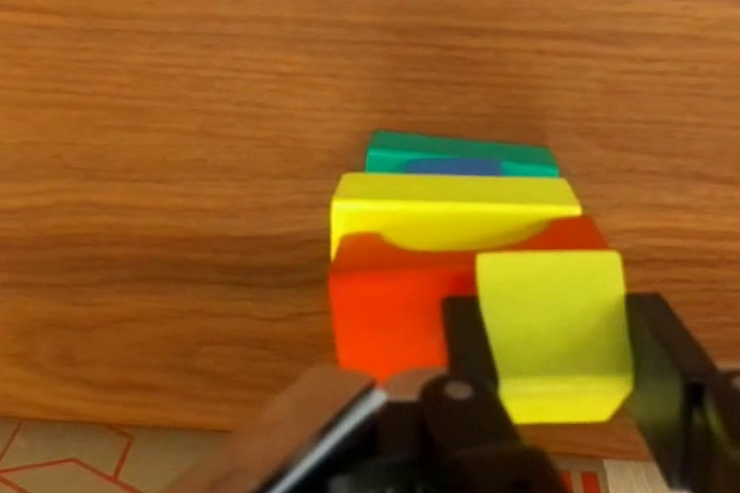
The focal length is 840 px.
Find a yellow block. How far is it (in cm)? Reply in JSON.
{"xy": [554, 332], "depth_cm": 16.8}
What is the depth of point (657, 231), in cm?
31.2
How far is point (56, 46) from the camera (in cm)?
29.6
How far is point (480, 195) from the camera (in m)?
0.216
